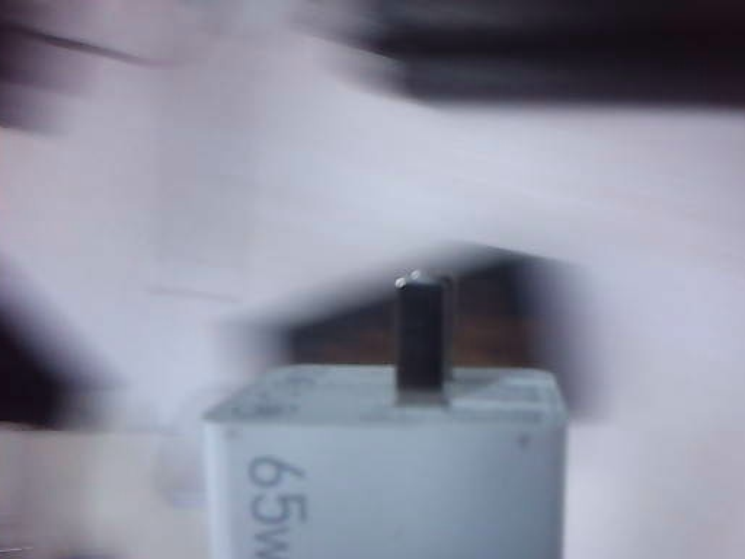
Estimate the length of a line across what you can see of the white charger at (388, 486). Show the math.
True span: about 4.2 cm
Endpoints: (208, 486), (562, 486)
Span in the image = 562 - 208 = 354 px
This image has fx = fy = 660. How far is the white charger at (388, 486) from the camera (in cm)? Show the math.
Distance from the camera = focal length * true span / span in the image = 660 * 4.2 / 354 = 7.8 cm
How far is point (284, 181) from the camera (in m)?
0.46
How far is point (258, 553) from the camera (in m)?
0.08
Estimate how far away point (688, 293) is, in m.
0.26
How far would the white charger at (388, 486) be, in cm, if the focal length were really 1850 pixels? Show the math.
Distance from the camera = focal length * true span / span in the image = 1850 * 4.2 / 354 = 21.9 cm
